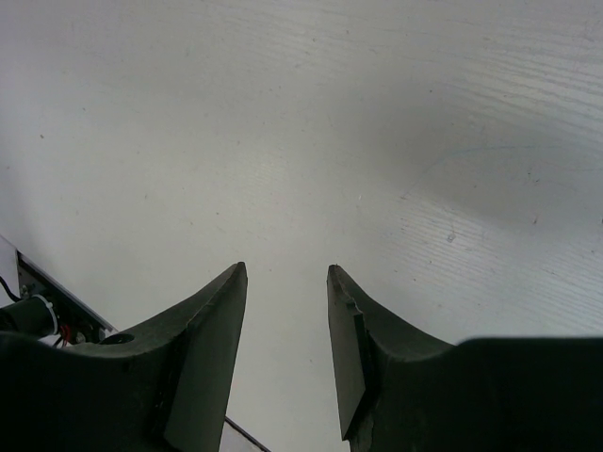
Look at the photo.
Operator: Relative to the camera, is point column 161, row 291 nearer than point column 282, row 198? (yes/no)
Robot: No.
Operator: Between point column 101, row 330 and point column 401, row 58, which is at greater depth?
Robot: Point column 101, row 330.
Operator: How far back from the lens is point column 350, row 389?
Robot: 3.5 inches.
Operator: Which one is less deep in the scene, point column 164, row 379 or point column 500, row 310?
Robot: Point column 164, row 379.
